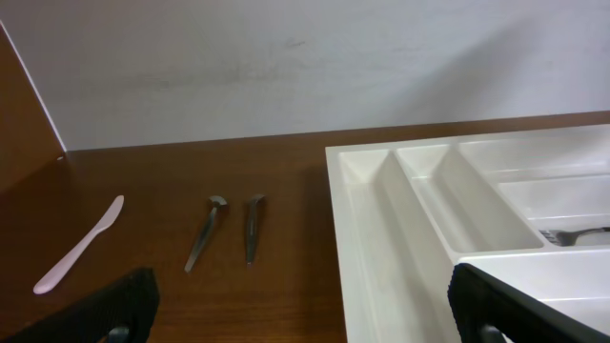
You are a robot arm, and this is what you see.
Q: As the camera sees it, are both 'the gripper isn't right of the long shiny metal handle located at (200, 243)' and 'the long shiny metal handle located at (200, 243) isn't left of the gripper' true?
A: no
Q: If the arm picks up objects in order from the right of the image to the left, which does it grab first, the long shiny metal handle located at (200, 243) or the silver metal fork located at (564, 238)?
A: the silver metal fork
Q: Starting from the centre of the picture, which direction leads away from the silver metal fork located at (564, 238), left or right?
A: left
